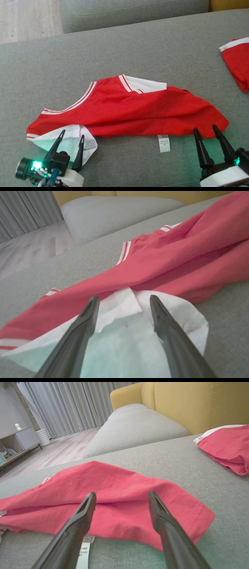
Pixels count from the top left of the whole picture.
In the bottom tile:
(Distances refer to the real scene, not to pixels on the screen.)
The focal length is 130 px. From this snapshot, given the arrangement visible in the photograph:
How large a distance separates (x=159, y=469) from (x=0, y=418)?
3318 millimetres

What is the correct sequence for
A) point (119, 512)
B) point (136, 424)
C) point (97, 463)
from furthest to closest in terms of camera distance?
1. point (136, 424)
2. point (97, 463)
3. point (119, 512)

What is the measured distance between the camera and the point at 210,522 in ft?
0.43

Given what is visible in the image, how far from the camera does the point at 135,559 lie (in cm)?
14.2

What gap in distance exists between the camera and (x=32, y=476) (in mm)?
432

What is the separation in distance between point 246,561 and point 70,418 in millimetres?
4103

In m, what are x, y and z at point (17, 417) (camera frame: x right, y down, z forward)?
(-2.312, -1.259, 2.705)

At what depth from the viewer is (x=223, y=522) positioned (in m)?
0.15

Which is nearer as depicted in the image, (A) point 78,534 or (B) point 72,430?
(A) point 78,534

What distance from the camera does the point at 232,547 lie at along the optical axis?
0.13 metres

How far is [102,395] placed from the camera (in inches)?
129.53

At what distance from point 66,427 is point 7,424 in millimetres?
1409

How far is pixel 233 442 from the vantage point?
9.67 inches

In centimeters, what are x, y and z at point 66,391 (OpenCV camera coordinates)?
(-143.9, -206.9, 323.4)

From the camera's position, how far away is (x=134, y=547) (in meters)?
0.15

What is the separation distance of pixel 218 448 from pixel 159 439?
358 millimetres

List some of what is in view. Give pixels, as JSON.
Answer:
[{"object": "garment", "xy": [99, 496]}]

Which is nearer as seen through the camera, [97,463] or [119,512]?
[119,512]
